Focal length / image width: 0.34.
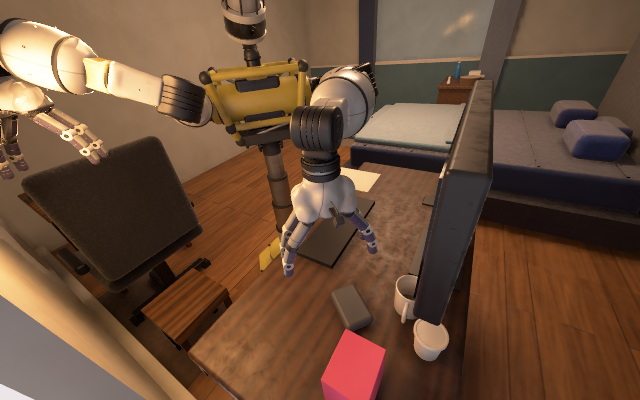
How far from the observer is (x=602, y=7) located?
2.871 metres

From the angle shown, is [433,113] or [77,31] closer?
[77,31]

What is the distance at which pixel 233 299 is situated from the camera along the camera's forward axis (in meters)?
1.685

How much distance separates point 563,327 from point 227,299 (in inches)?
74.70

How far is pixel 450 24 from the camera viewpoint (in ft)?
11.903

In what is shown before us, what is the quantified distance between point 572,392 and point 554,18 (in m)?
4.274

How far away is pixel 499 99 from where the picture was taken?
3.746 m

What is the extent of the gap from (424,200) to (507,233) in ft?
4.439

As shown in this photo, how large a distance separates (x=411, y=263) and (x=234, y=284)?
140.7cm

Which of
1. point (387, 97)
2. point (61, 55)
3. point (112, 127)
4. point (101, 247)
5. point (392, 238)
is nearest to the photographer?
point (61, 55)

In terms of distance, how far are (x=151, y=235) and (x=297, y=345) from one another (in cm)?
104.6

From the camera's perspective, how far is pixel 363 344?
0.537 meters

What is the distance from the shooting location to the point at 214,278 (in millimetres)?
1857

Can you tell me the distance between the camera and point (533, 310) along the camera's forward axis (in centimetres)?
143.6

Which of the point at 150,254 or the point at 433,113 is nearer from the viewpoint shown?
the point at 150,254

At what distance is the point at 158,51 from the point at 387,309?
3.497 metres

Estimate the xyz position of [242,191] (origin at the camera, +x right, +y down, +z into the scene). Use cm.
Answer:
(-96.5, -10.6, 295.0)

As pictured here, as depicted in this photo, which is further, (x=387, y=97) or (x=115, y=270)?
(x=387, y=97)

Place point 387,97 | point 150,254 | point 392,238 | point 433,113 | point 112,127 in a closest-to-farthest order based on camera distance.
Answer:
point 392,238
point 150,254
point 112,127
point 433,113
point 387,97

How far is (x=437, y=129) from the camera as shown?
8.078 ft

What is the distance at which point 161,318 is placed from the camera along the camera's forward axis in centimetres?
115.1

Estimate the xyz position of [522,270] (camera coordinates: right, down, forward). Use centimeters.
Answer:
(142.9, 49.7, 167.1)

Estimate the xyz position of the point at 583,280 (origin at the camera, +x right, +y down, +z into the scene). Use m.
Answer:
(1.744, 0.533, 1.568)
